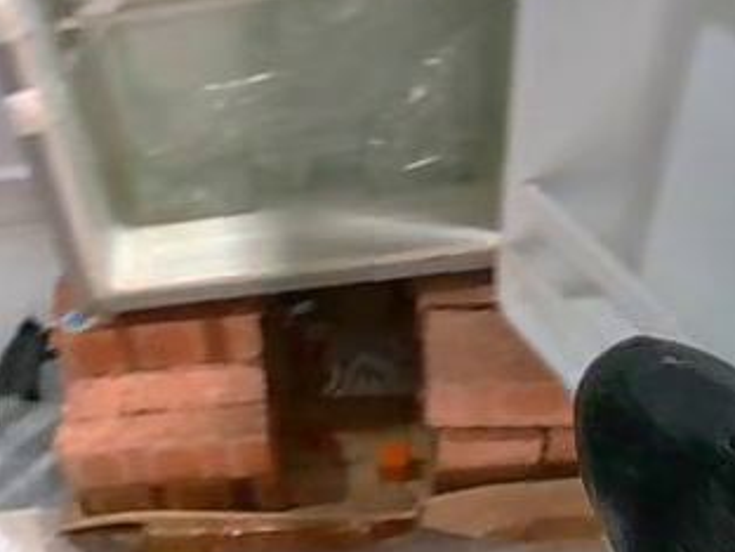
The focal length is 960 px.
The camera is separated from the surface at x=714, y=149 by 60.3 cm.
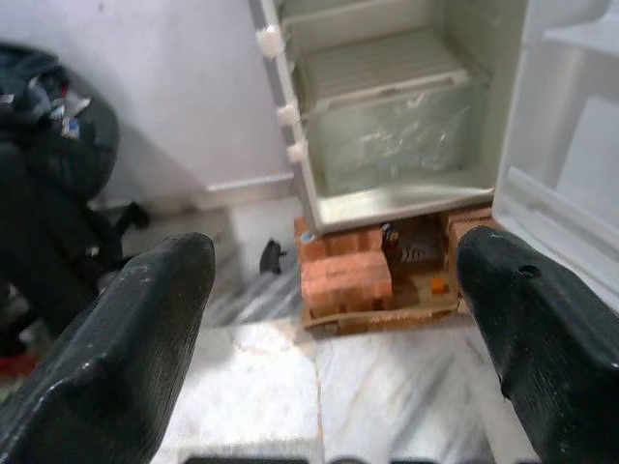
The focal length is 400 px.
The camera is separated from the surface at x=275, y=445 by 79.3 cm.
